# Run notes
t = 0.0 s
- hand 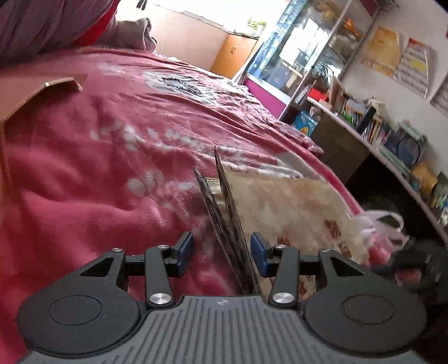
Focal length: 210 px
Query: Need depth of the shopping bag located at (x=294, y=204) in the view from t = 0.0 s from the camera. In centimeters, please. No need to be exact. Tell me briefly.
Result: The depth is 24 cm.
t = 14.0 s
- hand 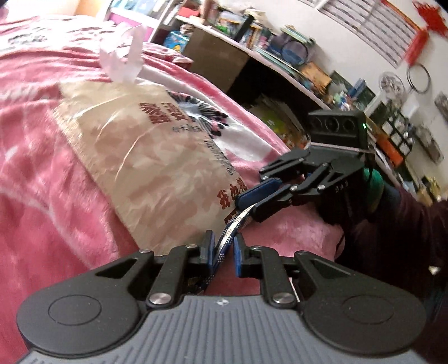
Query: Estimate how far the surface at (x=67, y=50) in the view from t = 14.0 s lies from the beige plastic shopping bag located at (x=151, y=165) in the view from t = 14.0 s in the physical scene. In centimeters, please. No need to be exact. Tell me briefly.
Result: approx 32 cm
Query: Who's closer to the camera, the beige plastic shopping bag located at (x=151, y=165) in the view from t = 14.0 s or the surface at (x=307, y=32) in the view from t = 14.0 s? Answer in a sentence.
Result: It looks like the beige plastic shopping bag located at (x=151, y=165) in the view from t = 14.0 s is nearer.
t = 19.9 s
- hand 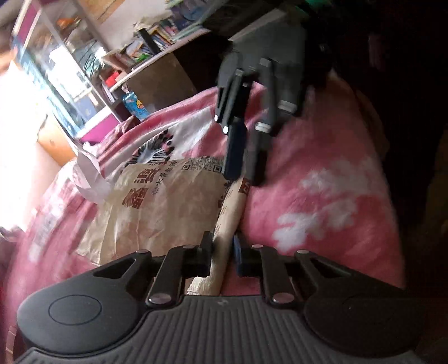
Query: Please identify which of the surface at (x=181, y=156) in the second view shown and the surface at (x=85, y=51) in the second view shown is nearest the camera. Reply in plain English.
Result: Going with the surface at (x=181, y=156) in the second view shown.
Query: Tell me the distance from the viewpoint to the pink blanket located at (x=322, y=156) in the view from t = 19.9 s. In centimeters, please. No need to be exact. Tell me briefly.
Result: Approximately 16 cm.
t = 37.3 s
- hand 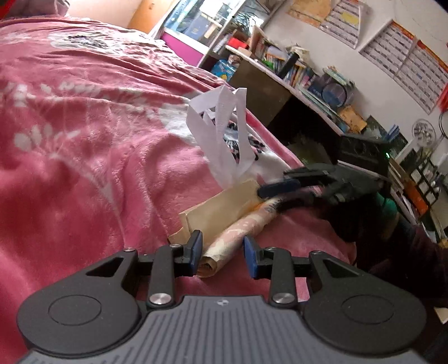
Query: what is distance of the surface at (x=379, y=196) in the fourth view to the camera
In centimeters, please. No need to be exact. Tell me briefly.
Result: 26 cm or so.
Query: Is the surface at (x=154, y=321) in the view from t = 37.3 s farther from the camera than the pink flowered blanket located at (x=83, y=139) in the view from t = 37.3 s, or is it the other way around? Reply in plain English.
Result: Probably the pink flowered blanket located at (x=83, y=139) in the view from t = 37.3 s.
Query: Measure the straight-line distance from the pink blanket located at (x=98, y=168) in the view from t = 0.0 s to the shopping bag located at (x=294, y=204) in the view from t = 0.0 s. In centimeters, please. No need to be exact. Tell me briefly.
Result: Close to 22 cm.
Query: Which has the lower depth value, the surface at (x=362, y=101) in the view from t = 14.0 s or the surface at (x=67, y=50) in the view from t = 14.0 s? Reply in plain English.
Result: Should be the surface at (x=67, y=50) in the view from t = 14.0 s.
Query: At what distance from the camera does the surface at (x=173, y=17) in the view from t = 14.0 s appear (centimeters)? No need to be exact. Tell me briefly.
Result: Depth: 119 cm.
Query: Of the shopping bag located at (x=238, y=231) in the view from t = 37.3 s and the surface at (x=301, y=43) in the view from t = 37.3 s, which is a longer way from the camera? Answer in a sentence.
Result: The surface at (x=301, y=43) in the view from t = 37.3 s is deeper.
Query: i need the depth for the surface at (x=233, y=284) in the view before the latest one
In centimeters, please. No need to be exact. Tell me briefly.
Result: Maybe 13 cm.
